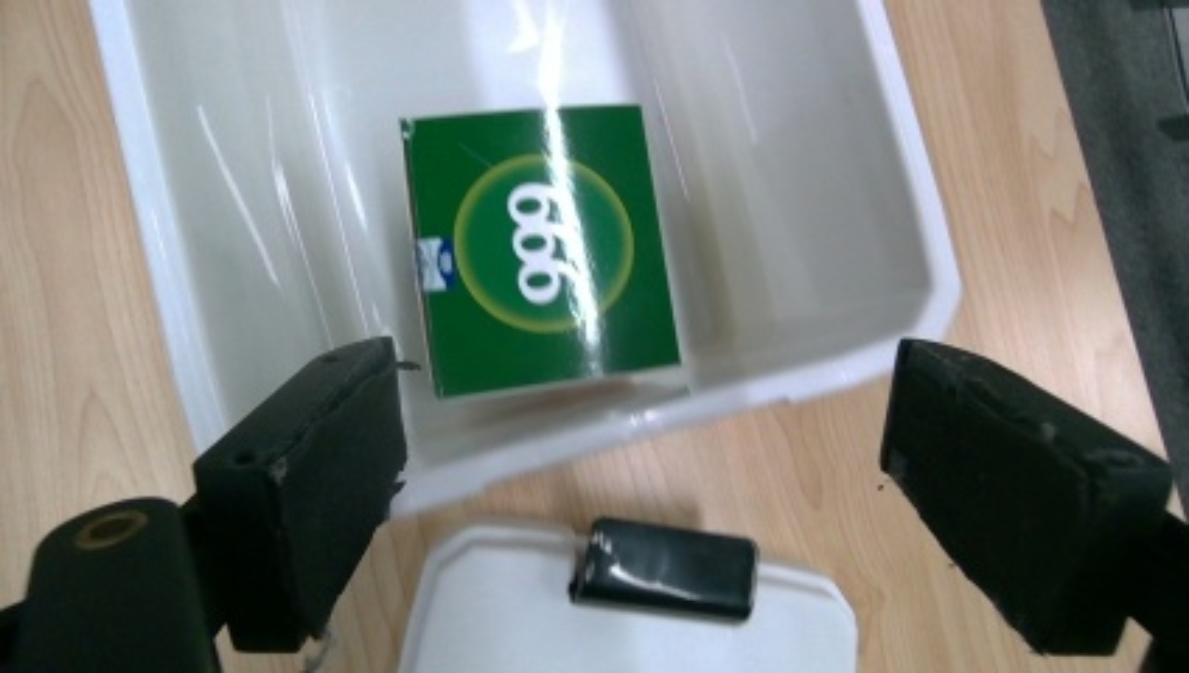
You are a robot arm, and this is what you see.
What gripper opening do I need for the green box, in inches? No need to be exact. Number only.
=> 3
